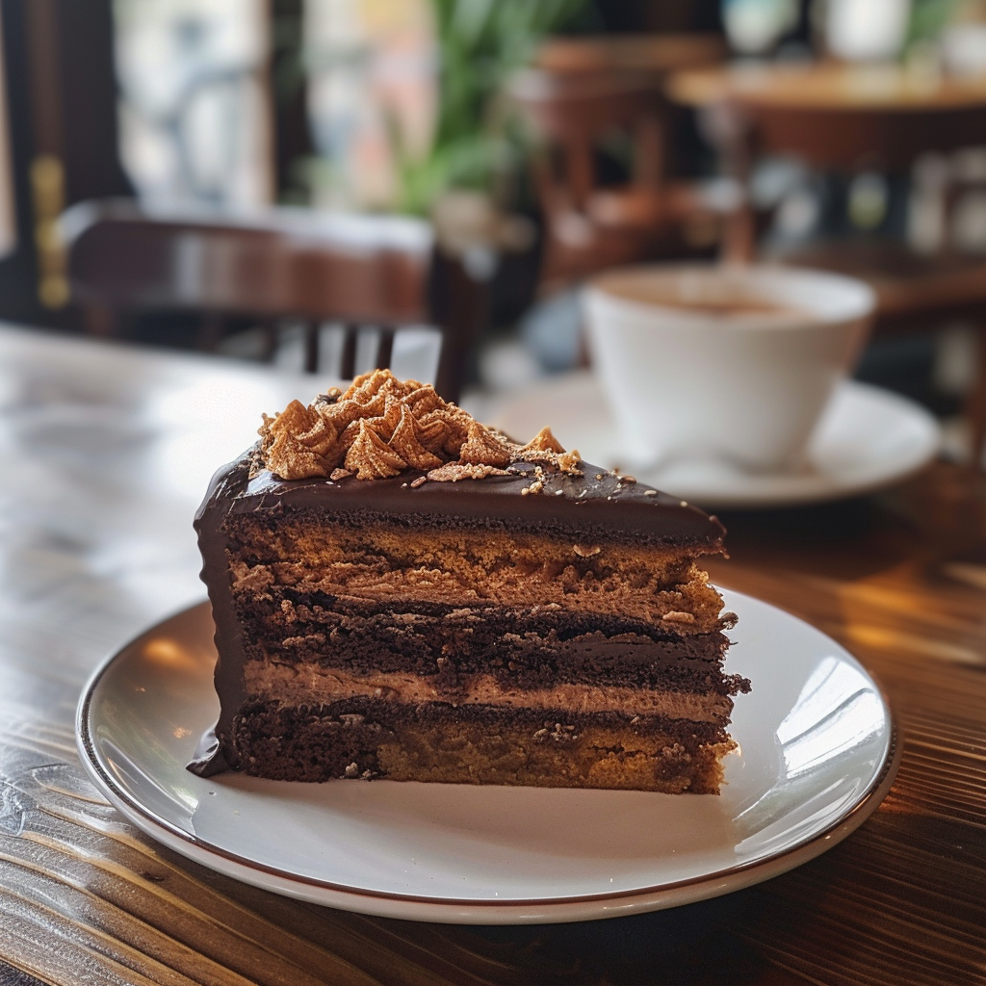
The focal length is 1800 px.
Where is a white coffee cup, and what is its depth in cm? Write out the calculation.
Pixel: (722, 357)
Edge pixels: (593, 367), (862, 345)
Size in pixels = sqrt((862 - 593)^2 + (367 - 345)^2) = 270 px
Physical size ≈ 8.6 cm
Depth = focal length * physical size / size in pixels = 1800 * 8.6 / 270 = 57.3 cm
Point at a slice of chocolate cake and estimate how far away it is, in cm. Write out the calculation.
Pixel: (454, 608)
Edge pixels: (202, 544), (746, 683)
Size in pixels = sqrt((746 - 202)^2 + (683 - 544)^2) = 561 px
Physical size ≈ 12.7 cm
Depth = focal length * physical size / size in pixels = 1800 * 12.7 / 561 = 40.7 cm
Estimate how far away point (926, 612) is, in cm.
48.8
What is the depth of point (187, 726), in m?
0.405
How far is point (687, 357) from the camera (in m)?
0.565
